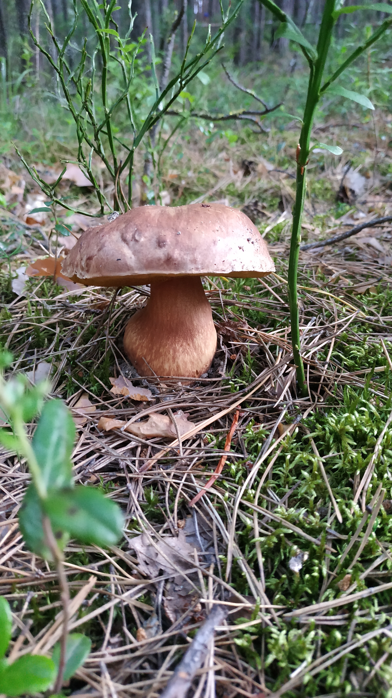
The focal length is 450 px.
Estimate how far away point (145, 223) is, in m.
0.225
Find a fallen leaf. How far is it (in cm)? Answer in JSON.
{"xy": [150, 426], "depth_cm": 25.0}
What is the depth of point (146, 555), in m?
0.190
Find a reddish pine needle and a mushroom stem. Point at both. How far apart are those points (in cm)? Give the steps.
Reddish pine needle: pixel (220, 461), depth ≈ 22.9 cm
Mushroom stem: pixel (172, 330), depth ≈ 28.4 cm
Gap in the image plane ≈ 7.4 cm
Depth gap = 28.4 − 22.9 = 5.5 cm
Distance = √(gap in the image plane² + depth gap²) = √(7.4² + 5.5²) = 9.2 cm
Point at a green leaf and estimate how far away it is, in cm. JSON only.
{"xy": [54, 445], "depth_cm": 12.2}
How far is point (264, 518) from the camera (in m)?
0.201
